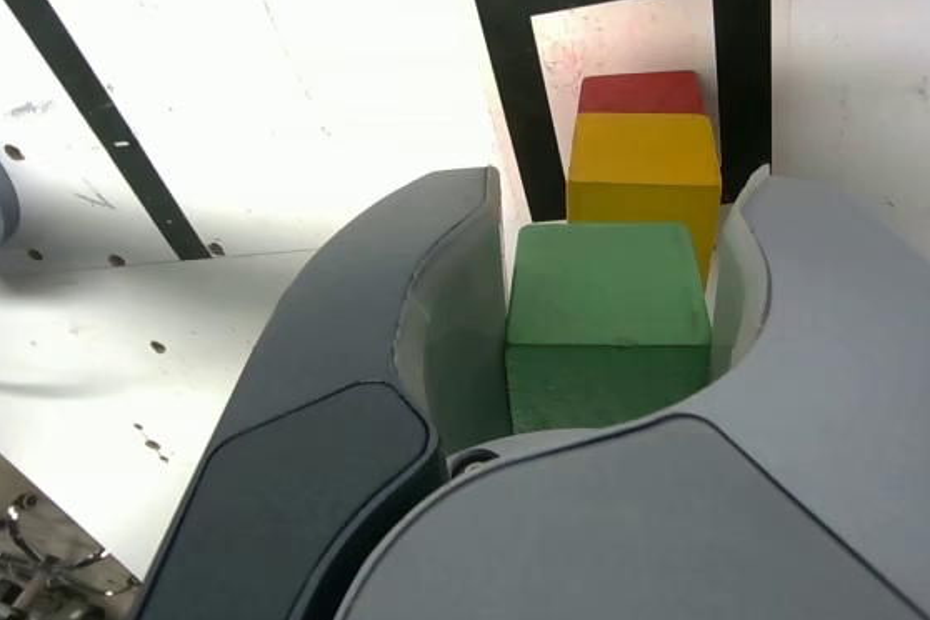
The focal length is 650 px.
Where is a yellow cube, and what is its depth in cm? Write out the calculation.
Position in the image: (644, 167)
Endpoints: (568, 184), (719, 201)
Size in pixels = sqrt((719 - 568)^2 + (201 - 184)^2) = 152 px
Actual size: about 3.9 cm
Depth = focal length * actual size / size in pixels = 650 * 3.9 / 152 = 16.7 cm
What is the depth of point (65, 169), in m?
0.31
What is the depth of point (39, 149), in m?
0.31
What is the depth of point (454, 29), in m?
0.24
